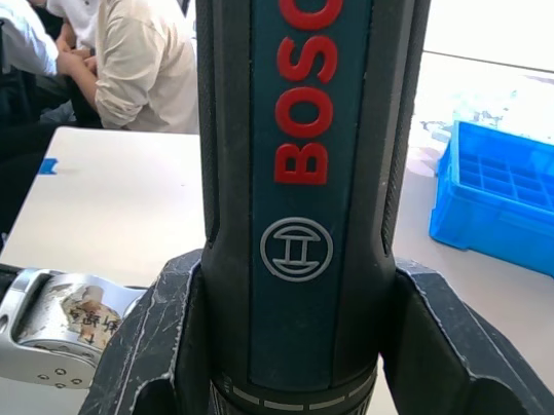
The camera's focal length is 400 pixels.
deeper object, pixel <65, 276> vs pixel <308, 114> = Pixel <65, 276>
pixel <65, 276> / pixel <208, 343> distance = 19 cm
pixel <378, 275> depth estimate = 7 cm
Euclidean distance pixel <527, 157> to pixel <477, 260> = 26 cm
